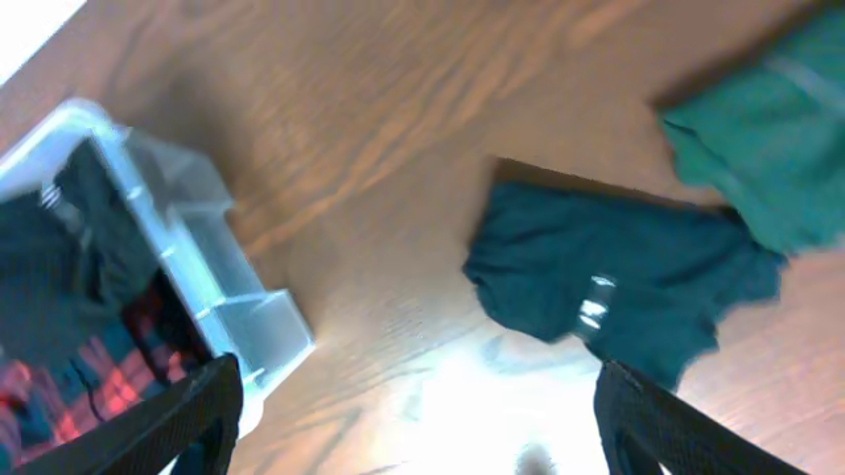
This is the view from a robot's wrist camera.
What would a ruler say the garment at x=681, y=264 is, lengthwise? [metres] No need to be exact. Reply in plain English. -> The longest side of the garment at x=681, y=264 is approximately 0.20 m.
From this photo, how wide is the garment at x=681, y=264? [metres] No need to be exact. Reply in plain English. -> The garment at x=681, y=264 is approximately 0.13 m in width.
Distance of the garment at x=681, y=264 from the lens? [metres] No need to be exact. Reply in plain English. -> The garment at x=681, y=264 is at a depth of 0.33 m.
